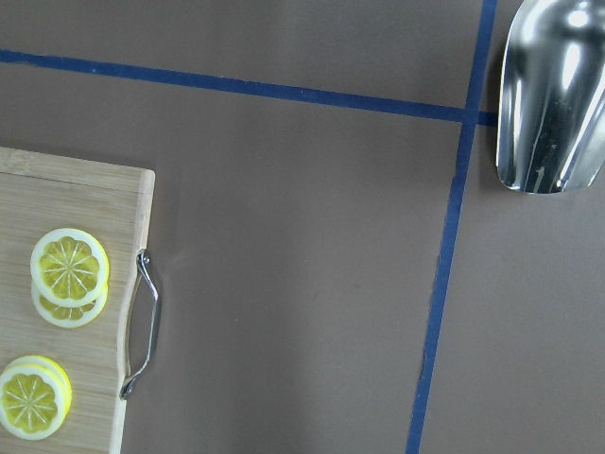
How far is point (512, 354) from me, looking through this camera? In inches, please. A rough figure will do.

13 inches

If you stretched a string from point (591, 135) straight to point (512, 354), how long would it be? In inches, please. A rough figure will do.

7 inches

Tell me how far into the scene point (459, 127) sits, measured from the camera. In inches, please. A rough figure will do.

13 inches

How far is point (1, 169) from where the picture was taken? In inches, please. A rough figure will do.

13 inches

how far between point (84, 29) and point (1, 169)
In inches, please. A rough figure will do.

5 inches

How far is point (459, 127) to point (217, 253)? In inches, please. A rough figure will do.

8 inches

